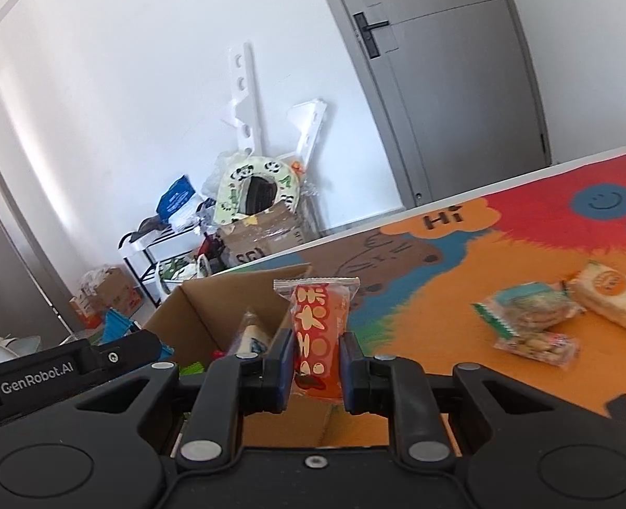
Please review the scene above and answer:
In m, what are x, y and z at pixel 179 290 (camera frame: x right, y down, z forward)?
(-0.129, 0.036, 0.362)

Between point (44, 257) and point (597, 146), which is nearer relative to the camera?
point (597, 146)

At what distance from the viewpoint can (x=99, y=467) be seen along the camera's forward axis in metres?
0.048

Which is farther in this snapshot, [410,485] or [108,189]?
[108,189]

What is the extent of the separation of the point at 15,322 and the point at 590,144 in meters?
3.439

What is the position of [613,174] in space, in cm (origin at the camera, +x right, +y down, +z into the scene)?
(39.8, -10.3, 39.5)

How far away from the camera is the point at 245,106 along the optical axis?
1702mm

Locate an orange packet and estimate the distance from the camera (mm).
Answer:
[319, 335], 129 mm

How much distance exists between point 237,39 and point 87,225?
1.553 metres

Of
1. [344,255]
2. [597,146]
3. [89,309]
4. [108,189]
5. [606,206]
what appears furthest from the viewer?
[89,309]

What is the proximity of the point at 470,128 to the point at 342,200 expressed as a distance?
0.745 metres

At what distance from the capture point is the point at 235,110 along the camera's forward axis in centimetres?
168.1

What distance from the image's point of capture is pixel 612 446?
4.7cm

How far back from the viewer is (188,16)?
1583 mm

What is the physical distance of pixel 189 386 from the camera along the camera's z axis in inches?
3.46

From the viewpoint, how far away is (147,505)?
0.139ft

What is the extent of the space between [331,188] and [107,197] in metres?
1.370

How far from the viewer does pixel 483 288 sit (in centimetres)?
34.5
